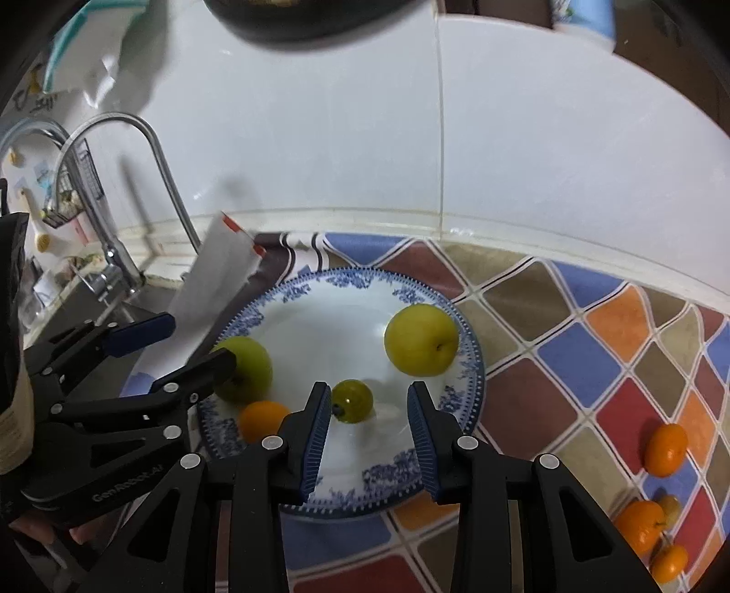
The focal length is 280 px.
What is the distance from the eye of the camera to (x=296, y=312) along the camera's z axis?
252mm

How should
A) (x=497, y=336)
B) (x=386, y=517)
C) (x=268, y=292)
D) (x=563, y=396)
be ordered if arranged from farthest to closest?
(x=268, y=292) → (x=497, y=336) → (x=563, y=396) → (x=386, y=517)

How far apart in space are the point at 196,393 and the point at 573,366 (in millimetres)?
262

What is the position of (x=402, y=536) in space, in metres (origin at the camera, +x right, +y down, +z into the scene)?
(0.019, 0.127, 0.123)

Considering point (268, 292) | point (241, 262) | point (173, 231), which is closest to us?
point (268, 292)

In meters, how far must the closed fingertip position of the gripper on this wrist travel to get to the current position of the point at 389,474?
0.059

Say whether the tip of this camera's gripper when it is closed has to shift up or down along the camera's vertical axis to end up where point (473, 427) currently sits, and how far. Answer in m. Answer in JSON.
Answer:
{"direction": "down", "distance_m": 0.034}

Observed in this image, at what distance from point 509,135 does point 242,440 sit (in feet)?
0.992

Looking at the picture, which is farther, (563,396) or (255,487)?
(563,396)

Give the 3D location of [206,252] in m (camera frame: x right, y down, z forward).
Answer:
(-0.161, -0.060, 0.241)

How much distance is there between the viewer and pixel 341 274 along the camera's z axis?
27.4 centimetres

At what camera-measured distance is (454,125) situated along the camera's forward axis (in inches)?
7.16

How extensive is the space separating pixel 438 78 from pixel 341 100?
0.277 feet

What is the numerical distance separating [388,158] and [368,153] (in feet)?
0.060

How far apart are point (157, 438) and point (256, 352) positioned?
11.0cm

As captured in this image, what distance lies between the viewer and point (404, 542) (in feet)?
0.393

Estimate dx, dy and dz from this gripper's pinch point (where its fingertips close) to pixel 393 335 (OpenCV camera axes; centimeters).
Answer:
(1.5, -2.2, 5.2)

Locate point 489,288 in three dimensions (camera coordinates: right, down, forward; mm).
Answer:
(110, -24, 242)

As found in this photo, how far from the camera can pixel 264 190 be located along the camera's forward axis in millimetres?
282

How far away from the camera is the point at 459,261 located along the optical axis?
0.241 meters

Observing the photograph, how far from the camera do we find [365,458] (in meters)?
0.156

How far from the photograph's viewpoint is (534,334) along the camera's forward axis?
0.697 feet

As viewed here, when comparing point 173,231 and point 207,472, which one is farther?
point 173,231

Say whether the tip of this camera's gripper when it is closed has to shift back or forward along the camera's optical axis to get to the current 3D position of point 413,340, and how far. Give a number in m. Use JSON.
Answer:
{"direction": "forward", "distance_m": 0.043}

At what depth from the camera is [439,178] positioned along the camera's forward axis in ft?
0.724

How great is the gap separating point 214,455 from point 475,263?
0.846 ft

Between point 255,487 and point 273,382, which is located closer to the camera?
point 255,487
